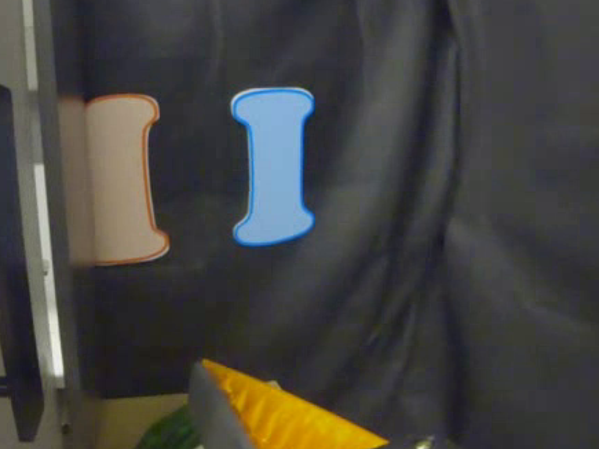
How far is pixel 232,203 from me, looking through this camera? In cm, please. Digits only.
74.2
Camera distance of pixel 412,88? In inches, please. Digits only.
32.6
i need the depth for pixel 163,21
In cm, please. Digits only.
61.8
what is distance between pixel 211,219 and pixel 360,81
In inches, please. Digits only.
15.7
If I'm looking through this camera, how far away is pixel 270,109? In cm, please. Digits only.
72.9
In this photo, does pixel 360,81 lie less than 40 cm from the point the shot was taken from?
No
